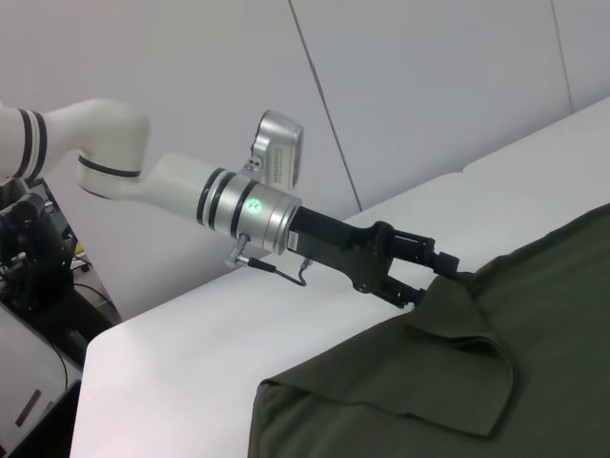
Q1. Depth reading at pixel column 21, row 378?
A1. about 193.6 centimeters

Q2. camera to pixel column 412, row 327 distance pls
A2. about 52.1 centimeters

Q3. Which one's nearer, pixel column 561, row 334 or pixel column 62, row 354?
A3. pixel column 561, row 334

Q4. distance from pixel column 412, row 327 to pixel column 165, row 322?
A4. about 38.2 centimeters

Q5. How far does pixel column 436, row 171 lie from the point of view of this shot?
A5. about 91.3 centimeters

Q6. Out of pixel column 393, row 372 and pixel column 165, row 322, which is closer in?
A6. pixel column 393, row 372

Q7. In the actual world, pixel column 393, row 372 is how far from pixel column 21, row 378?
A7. about 182.3 centimeters

